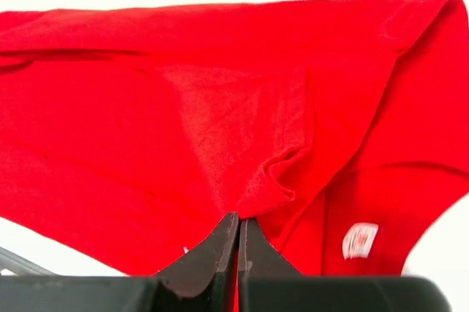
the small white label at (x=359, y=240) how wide Just about 2.1cm.
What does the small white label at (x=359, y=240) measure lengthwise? I'd guess 3.1cm.
